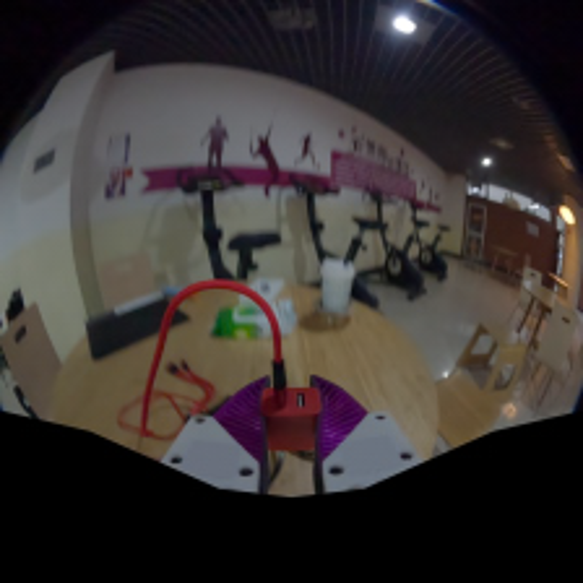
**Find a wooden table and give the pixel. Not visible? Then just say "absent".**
(391, 365)

